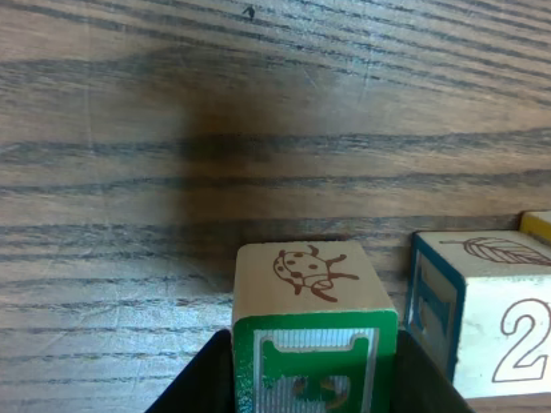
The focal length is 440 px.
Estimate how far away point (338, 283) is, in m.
0.088
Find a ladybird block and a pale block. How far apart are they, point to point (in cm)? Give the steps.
Ladybird block: at (314, 312), depth ≈ 7.7 cm
Pale block: at (500, 293), depth ≈ 8.8 cm
Difference across the image ≈ 3.8 cm
Depth difference = 8.8 − 7.7 = 1.1 cm
Total distance = √(difference across the image² + depth difference²) = √(3.8² + 1.1²) = 4.0 cm
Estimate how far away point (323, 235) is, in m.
0.112
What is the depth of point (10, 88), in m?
0.093
